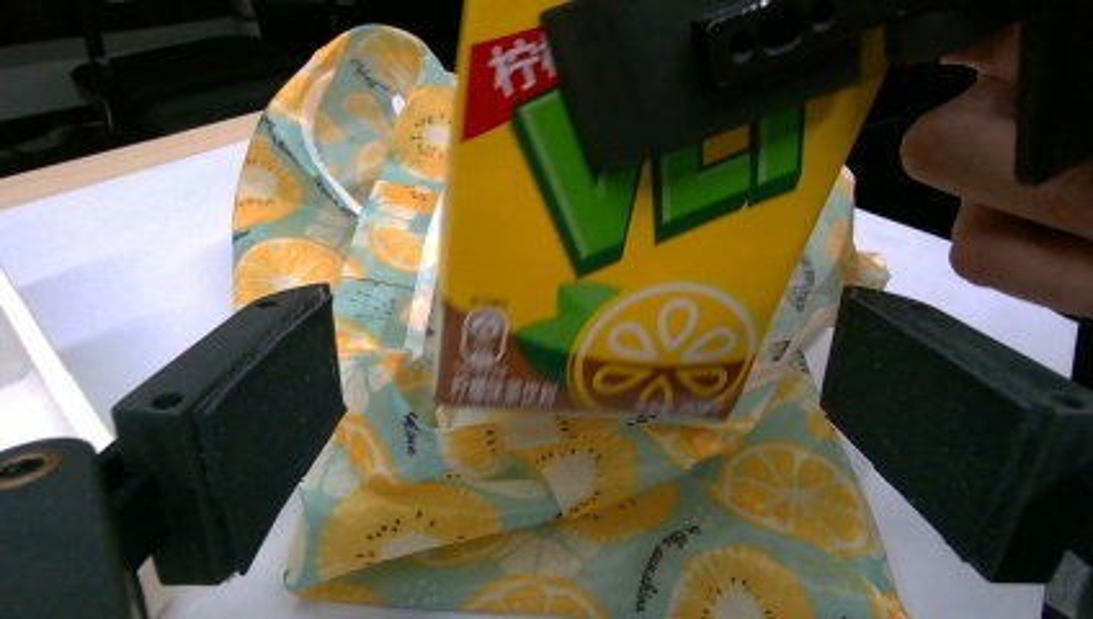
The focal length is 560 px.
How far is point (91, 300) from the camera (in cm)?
27.2
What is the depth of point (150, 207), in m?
0.338
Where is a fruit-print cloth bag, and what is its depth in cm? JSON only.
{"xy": [524, 511], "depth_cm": 16.5}
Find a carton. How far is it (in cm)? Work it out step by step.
Location: (617, 269)
Endpoints: (448, 197), (808, 230)
Size in the image = sqrt((808 - 448)^2 + (230 - 197)^2) = 362 px
Real size: about 5.3 cm
Depth = focal length * real size / size in the image = 560 * 5.3 / 362 = 8.2 cm
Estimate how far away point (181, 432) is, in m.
0.071
